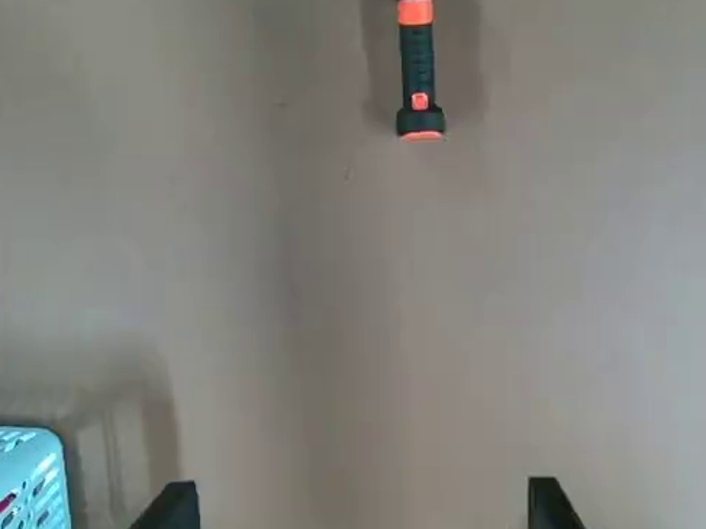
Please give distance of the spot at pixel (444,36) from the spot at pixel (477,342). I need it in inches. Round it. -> About 13 inches.
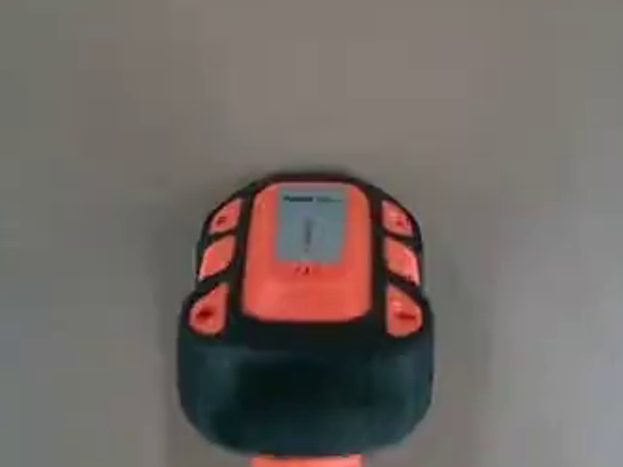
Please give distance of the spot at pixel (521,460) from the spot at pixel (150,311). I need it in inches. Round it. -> About 6 inches.
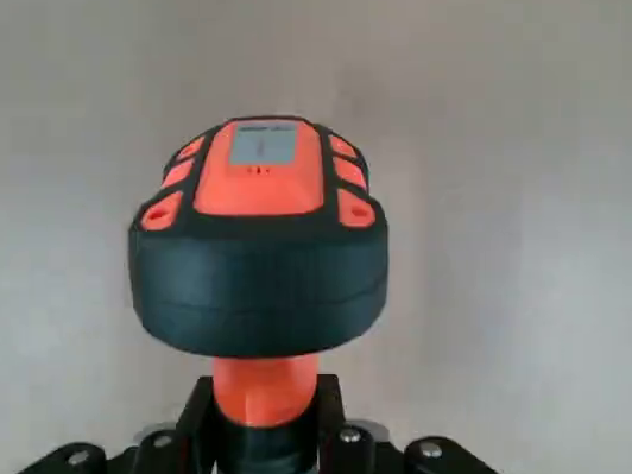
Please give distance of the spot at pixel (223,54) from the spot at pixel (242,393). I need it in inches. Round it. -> About 7 inches.
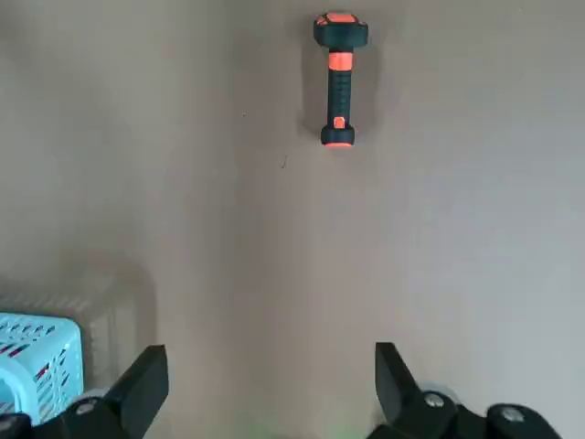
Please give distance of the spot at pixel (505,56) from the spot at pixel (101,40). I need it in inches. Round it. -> About 24 inches.
